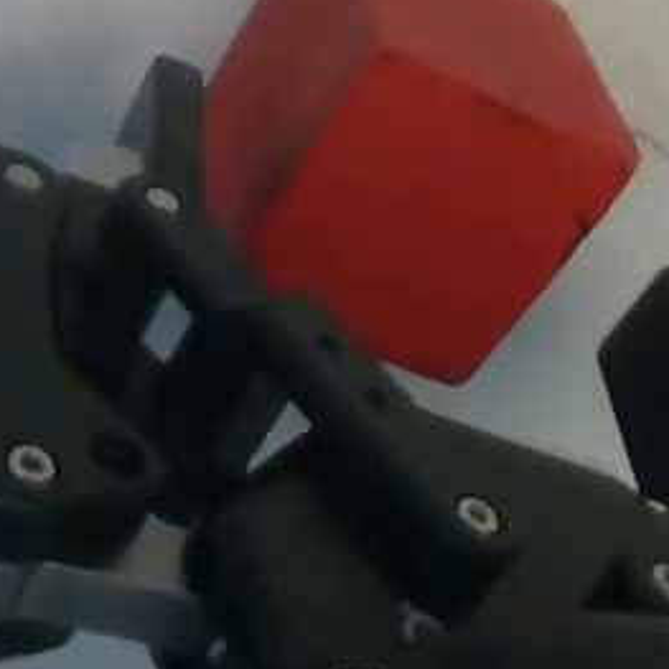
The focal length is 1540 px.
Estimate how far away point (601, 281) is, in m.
0.308
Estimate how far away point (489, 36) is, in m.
0.230
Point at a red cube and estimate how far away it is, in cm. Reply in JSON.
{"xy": [420, 143], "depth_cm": 21.8}
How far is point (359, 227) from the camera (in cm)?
22.7
